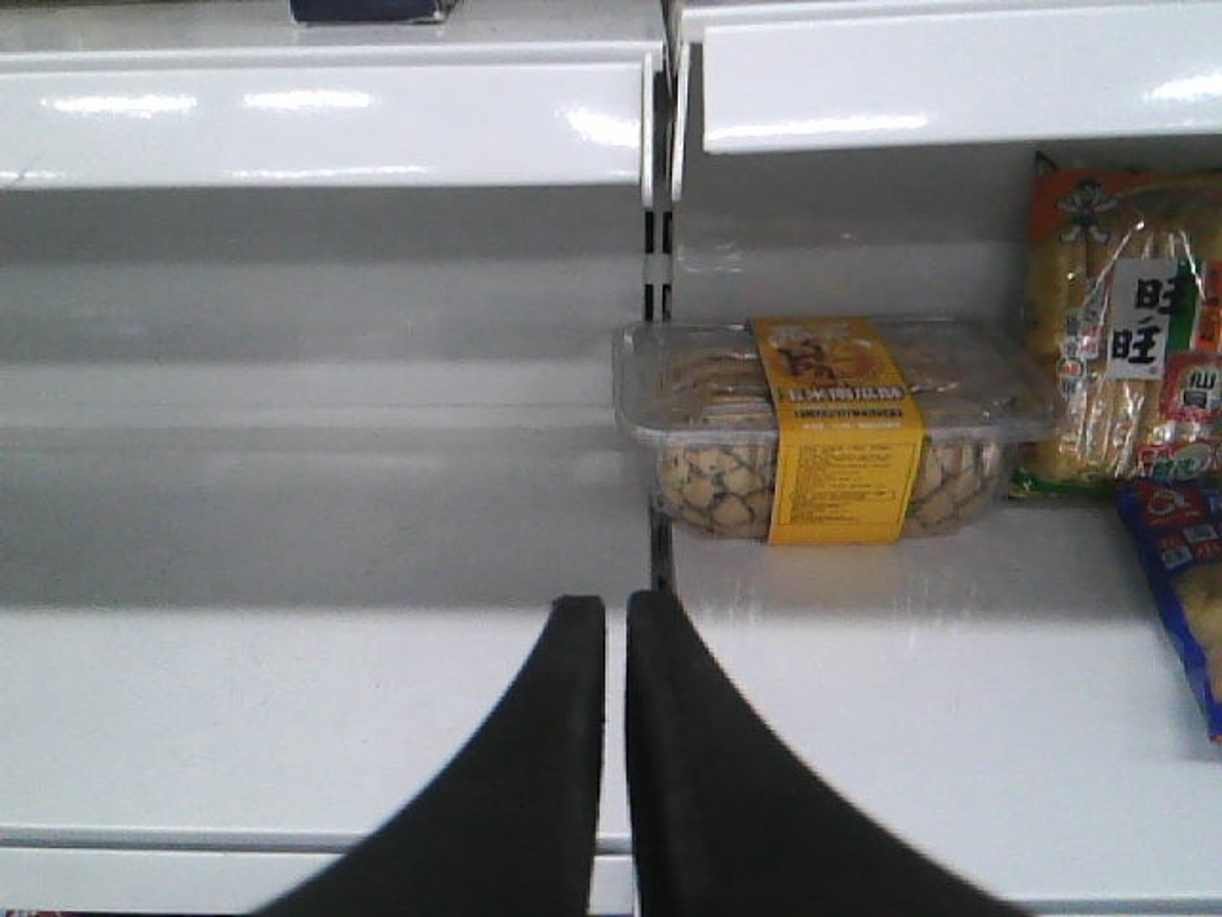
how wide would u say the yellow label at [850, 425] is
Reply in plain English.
A gripper closing on the yellow label at [850, 425] needs an opening of about 7.2 cm.

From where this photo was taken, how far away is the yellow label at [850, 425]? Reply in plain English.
Relative to the camera, the yellow label at [850, 425] sits at a depth of 48.5 cm.

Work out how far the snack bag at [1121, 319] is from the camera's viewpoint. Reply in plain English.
Measured from the camera, the snack bag at [1121, 319] is 54.9 cm away.

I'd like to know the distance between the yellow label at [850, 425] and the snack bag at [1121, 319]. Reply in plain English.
The estimated distance from the snack bag at [1121, 319] to the yellow label at [850, 425] is 19.2 cm.

